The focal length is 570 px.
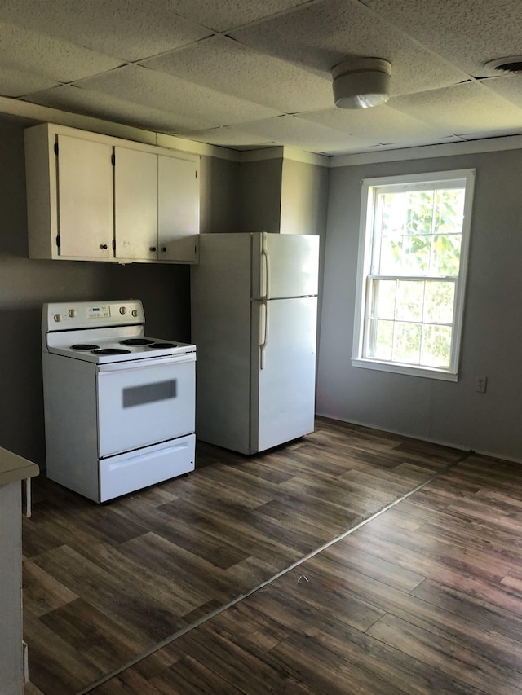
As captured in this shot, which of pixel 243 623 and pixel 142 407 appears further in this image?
pixel 142 407

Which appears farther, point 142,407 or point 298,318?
point 298,318

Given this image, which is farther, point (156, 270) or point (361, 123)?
point (156, 270)

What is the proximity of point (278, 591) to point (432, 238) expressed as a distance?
2.97 metres

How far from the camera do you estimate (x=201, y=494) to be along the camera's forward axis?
3424 millimetres

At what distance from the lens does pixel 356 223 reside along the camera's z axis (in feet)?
15.6

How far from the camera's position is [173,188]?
12.8ft

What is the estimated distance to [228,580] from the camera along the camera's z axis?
99.0 inches

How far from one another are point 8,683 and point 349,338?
3.78 meters

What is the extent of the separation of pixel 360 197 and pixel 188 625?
11.7 ft

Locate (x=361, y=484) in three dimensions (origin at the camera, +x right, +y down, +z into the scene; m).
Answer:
(0.64, 0.87, 3.62)

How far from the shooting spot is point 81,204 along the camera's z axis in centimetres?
334

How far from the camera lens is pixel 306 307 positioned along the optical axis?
4.23 metres

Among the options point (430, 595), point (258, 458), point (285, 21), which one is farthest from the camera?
point (258, 458)

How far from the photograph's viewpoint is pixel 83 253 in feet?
11.1

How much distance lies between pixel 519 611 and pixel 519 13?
225 cm

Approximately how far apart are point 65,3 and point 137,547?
2.30m

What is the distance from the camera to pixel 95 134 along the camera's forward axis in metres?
3.38

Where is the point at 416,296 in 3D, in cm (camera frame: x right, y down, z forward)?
(123, -40, 453)

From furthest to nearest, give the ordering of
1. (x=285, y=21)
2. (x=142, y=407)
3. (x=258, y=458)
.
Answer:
(x=258, y=458)
(x=142, y=407)
(x=285, y=21)

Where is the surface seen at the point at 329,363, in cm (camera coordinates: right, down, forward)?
(61, 14, 505)

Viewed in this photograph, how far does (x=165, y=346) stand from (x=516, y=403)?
2.49 m

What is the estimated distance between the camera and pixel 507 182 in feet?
13.0
